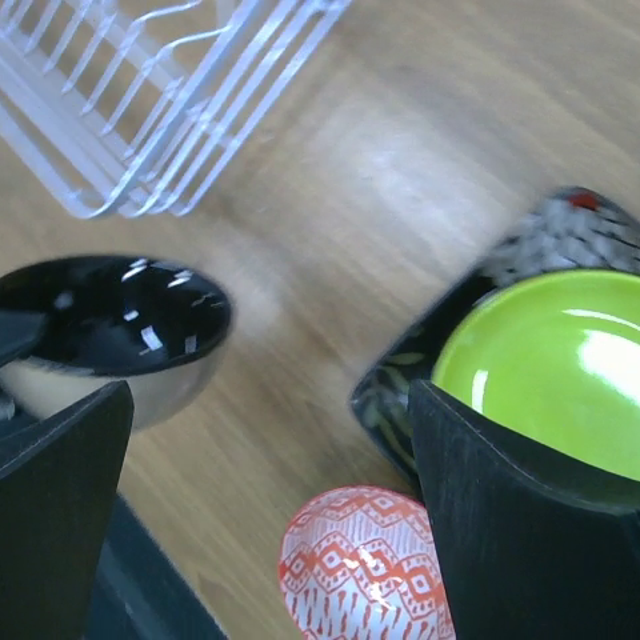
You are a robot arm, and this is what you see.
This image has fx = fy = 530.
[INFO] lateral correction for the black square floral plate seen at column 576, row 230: right
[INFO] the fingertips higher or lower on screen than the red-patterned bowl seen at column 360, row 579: higher
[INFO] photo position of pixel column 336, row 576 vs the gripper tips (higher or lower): lower
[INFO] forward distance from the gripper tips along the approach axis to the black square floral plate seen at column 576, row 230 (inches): 6
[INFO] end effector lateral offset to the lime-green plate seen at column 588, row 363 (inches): 6 right
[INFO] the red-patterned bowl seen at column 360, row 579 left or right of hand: right
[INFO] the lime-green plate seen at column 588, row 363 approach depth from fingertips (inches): 3
